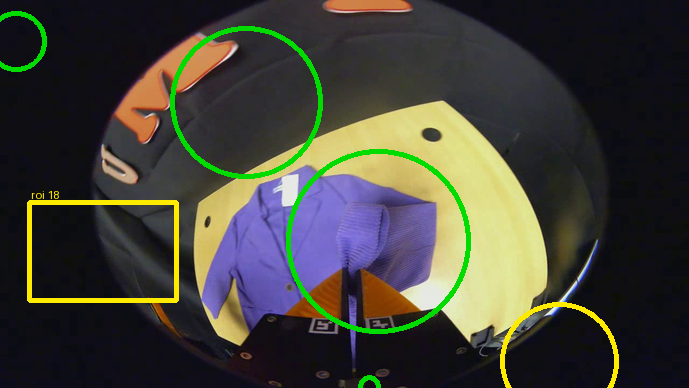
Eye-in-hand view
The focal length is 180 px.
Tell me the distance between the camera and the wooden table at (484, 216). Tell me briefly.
10.5 inches, roughly.
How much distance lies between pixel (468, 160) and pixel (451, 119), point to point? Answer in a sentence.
My estimate is 6.9 inches.
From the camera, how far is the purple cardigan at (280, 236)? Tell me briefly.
Maybe 14.7 inches.
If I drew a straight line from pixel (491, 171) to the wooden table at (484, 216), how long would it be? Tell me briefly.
Around 5.1 inches.
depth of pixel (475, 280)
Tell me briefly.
8.7 inches, roughly.
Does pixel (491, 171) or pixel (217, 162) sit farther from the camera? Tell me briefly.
Pixel (217, 162), by depth.
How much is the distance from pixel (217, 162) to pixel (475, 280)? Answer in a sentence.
The distance is about 29.1 inches.
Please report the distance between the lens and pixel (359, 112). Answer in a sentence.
It's 16.7 inches away.
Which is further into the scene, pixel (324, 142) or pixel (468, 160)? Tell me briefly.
pixel (324, 142)
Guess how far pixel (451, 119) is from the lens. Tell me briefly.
Approximately 15.4 inches.
